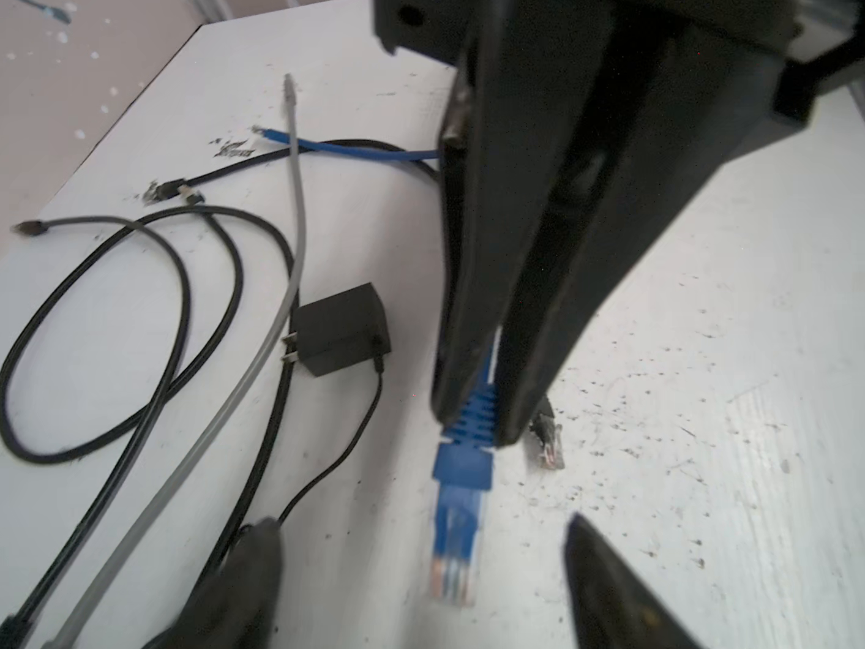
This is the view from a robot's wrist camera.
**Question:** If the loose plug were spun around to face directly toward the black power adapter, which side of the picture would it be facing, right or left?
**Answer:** left

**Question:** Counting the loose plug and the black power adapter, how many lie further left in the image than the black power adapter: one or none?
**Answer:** none

